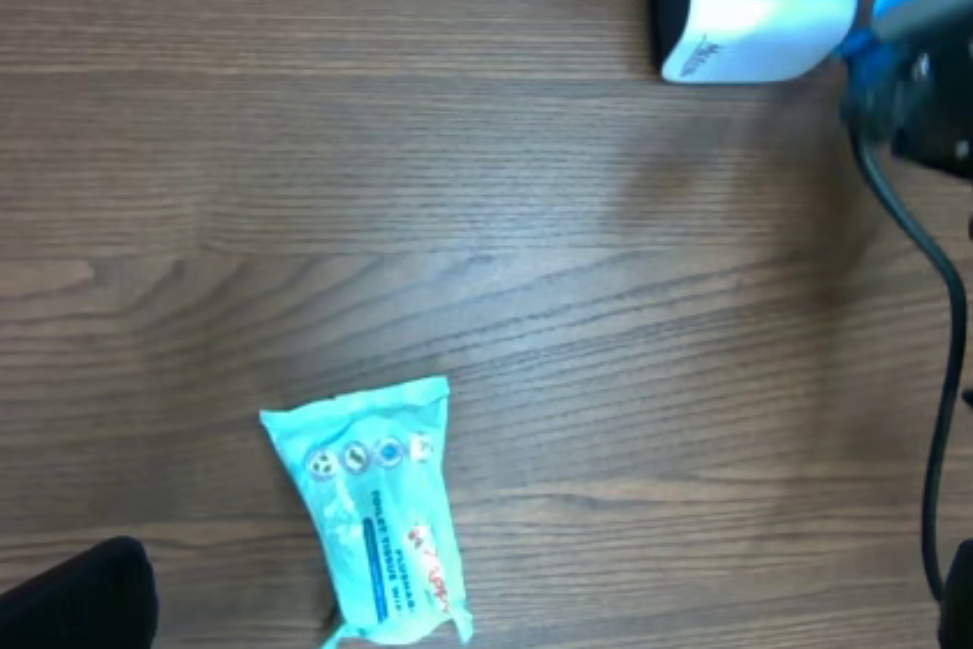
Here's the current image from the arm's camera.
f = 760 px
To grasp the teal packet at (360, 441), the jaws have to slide left.
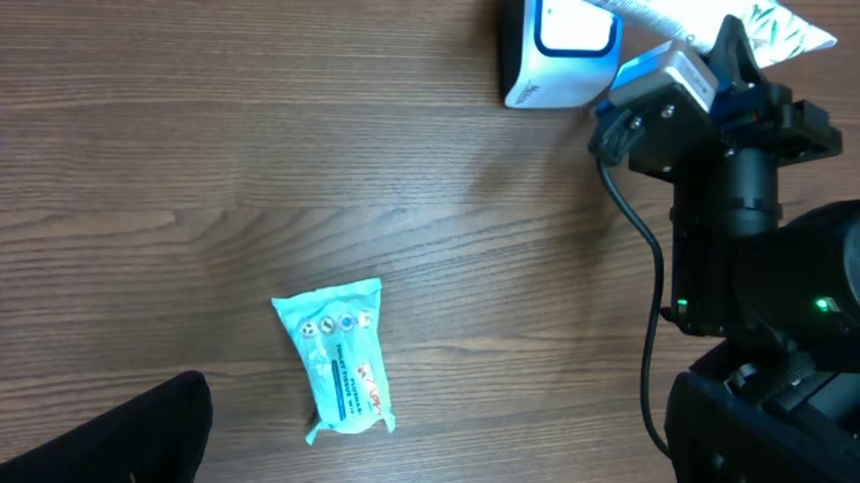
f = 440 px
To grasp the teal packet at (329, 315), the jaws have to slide left.
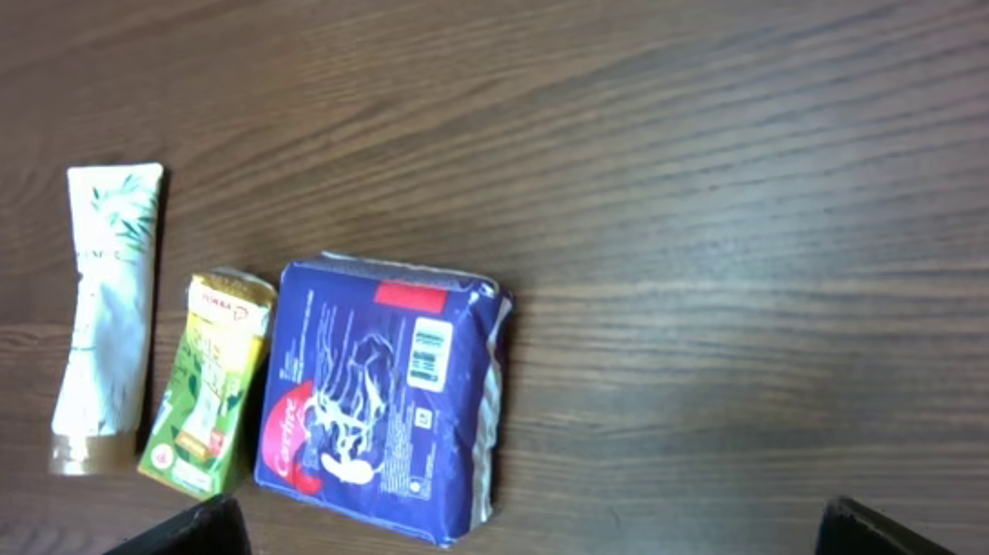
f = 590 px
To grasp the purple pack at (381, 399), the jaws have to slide left.
